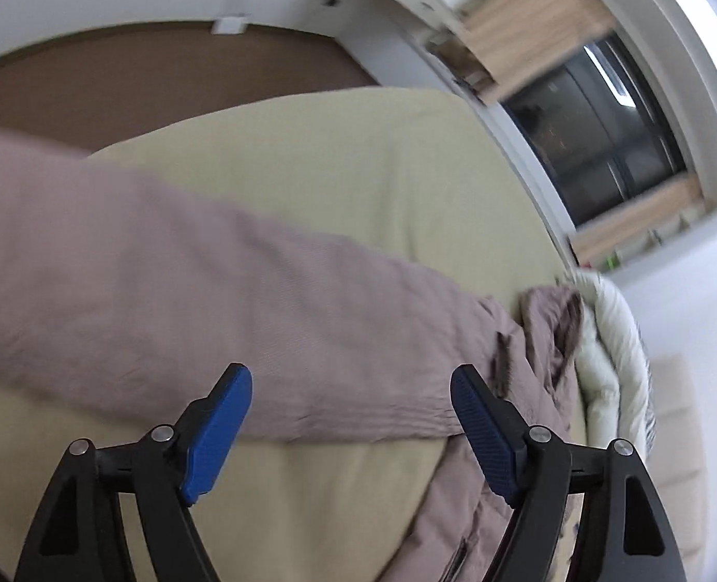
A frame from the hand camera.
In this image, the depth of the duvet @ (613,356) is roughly 0.819 m.
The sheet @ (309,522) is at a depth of 0.152 m.
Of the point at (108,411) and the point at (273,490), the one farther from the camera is the point at (273,490).
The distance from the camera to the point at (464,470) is 0.241 m.
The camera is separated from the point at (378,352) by 0.226 m.
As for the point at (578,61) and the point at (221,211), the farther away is the point at (578,61).
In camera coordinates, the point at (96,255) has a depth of 0.120 m.
